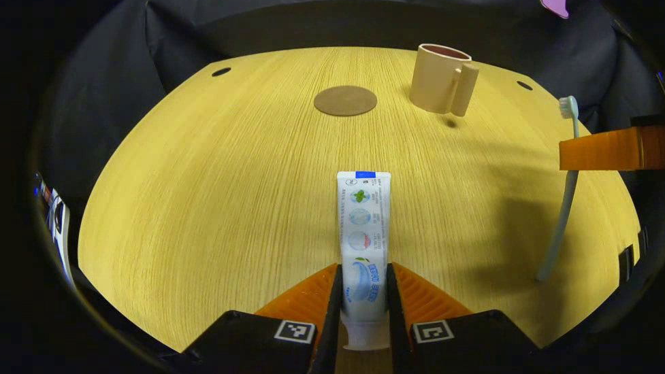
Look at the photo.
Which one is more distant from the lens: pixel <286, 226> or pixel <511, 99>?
pixel <511, 99>

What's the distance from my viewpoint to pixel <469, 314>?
6.6 cm

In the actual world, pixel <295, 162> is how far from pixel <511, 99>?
39.6 cm

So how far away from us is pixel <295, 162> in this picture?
20.3 cm

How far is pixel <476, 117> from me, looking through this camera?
23.0 cm

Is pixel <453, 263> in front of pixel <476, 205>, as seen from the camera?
yes

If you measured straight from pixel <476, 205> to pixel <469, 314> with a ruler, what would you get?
12.2 cm

